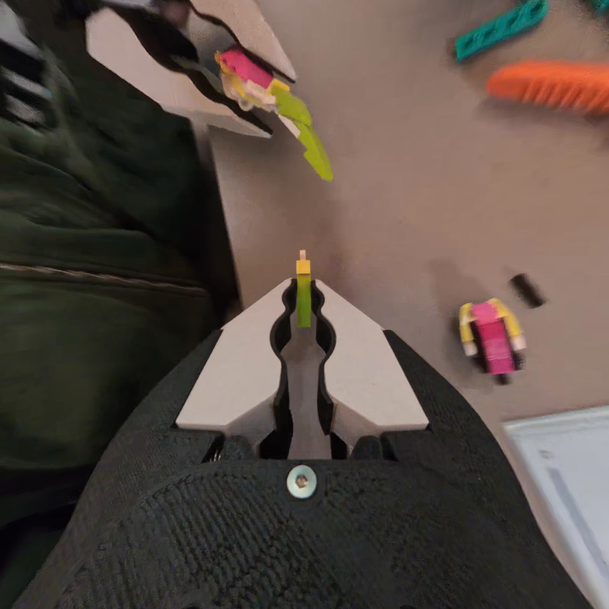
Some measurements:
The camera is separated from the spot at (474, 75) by 12 centimeters.
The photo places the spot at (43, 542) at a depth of 18 centimeters.
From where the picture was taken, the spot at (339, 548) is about 4 centimeters away.
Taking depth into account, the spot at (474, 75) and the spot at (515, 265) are 9 centimeters apart.
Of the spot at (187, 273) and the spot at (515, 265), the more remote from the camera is the spot at (187, 273).
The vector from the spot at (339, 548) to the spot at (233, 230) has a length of 20 centimeters.
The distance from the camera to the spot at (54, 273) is 23 centimeters.
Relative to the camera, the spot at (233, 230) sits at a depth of 21 centimeters.
